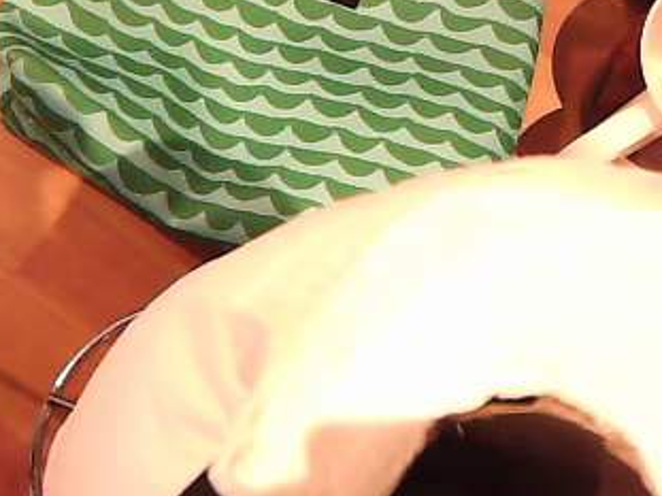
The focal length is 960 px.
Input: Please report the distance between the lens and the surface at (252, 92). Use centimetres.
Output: Around 41 centimetres.
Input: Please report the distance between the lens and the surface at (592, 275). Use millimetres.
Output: Around 110 millimetres.
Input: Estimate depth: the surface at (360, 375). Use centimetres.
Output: Around 11 centimetres.
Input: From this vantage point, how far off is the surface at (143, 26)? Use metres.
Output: Around 0.42 metres.
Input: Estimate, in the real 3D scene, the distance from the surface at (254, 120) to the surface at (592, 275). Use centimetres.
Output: Around 31 centimetres.
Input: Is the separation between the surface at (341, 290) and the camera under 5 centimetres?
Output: Nope.
